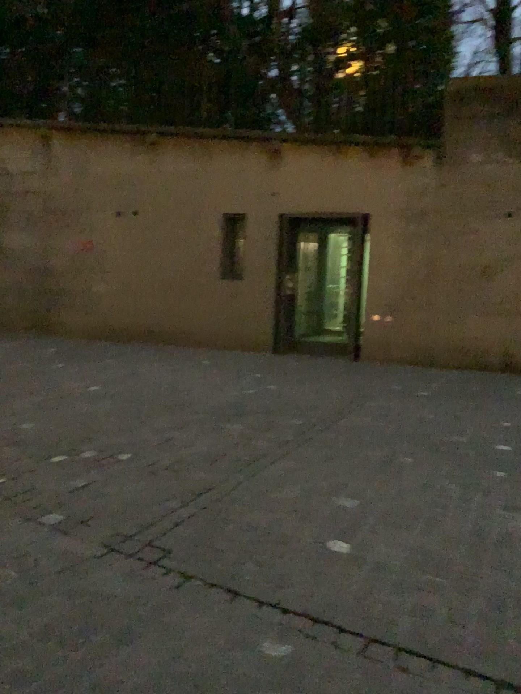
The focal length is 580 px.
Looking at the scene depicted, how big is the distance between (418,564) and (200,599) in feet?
3.11

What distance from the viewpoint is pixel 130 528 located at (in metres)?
2.70

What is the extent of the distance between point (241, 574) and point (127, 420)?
7.69 ft

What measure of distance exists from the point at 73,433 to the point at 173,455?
851 mm

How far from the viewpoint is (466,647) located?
1.96 metres

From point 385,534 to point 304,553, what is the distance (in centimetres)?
44

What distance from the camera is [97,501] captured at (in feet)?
9.75

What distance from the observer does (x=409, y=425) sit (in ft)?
14.5

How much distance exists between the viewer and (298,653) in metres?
1.88

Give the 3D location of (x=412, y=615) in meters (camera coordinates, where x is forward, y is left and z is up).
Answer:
(2.12, -0.56, -1.01)

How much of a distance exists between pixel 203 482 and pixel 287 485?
48cm

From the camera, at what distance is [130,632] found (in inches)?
75.8

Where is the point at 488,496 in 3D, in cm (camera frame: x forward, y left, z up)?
(321, -127, -87)

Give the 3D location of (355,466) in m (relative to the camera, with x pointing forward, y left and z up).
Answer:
(3.59, -0.60, -0.79)

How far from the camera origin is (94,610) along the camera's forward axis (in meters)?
2.04

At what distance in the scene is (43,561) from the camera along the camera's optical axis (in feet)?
7.75

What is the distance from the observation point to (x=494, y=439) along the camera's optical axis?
418 cm
